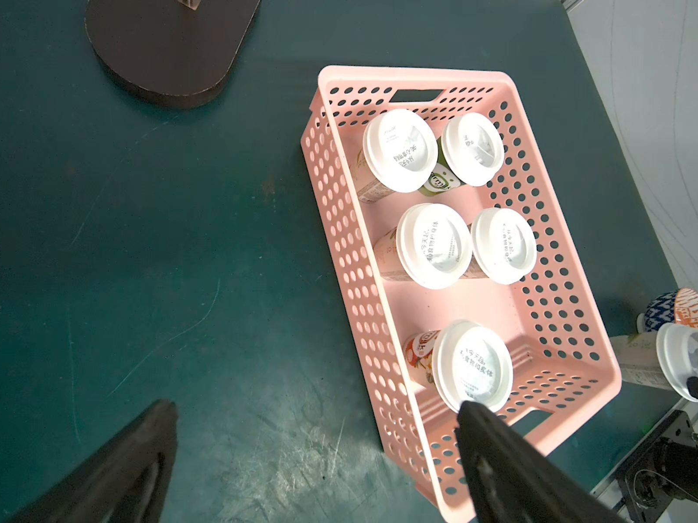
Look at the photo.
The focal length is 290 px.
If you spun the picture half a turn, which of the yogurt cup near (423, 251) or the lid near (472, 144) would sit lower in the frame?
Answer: The lid.
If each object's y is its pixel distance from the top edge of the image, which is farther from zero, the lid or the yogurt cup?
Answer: The yogurt cup.
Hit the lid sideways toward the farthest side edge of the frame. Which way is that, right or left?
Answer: Left.
